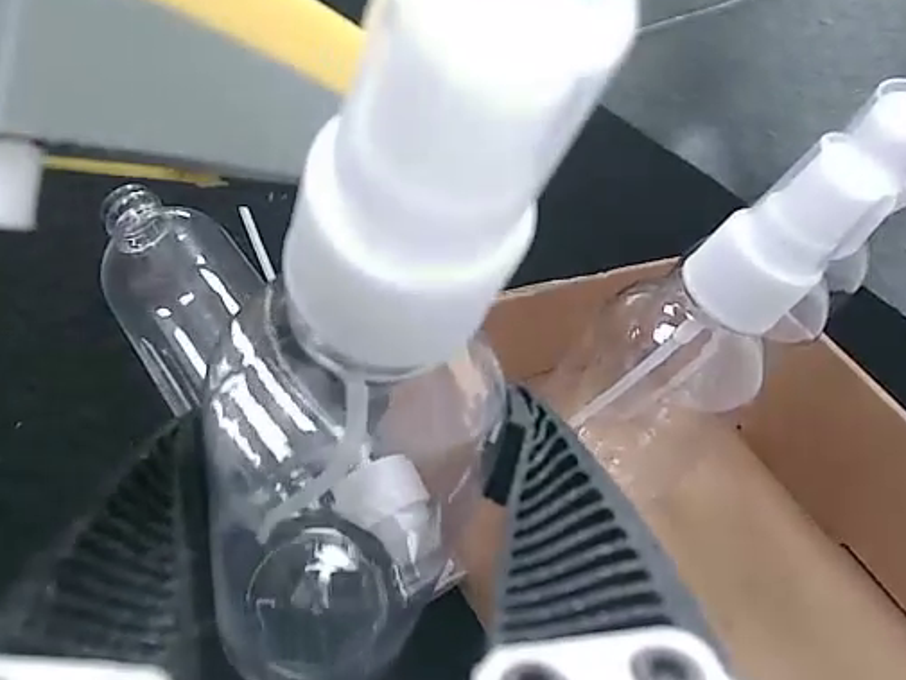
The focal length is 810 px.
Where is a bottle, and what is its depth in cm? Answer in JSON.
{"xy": [178, 278], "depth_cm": 22.7}
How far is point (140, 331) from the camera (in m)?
0.228
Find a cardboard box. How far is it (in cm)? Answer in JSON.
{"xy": [815, 530], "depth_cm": 27.9}
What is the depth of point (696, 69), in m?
0.432
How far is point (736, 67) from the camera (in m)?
0.418
